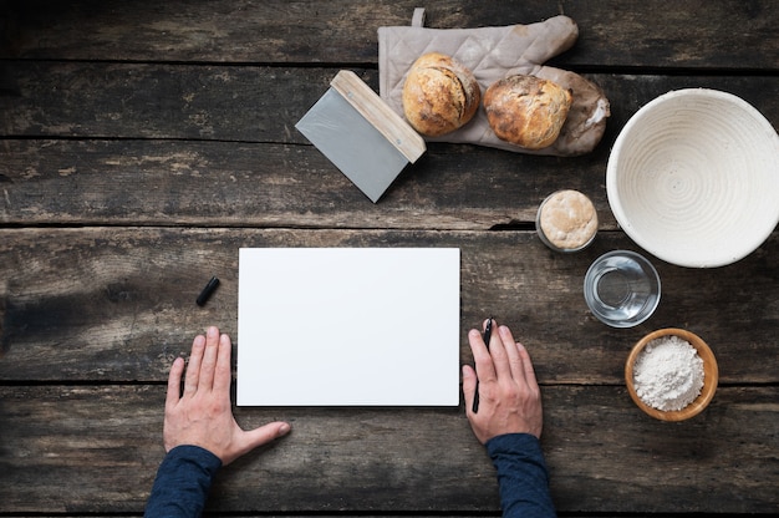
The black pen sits 1.2 meters from the camera.
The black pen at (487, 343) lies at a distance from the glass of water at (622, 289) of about 0.2 meters.
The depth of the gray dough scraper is 1.2 meters.
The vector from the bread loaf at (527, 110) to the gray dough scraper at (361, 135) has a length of 0.2 meters.
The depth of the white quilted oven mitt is 1.2 meters.
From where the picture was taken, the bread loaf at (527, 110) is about 1.1 meters away.
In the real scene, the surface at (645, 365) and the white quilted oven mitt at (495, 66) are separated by 0.4 meters, point to point.
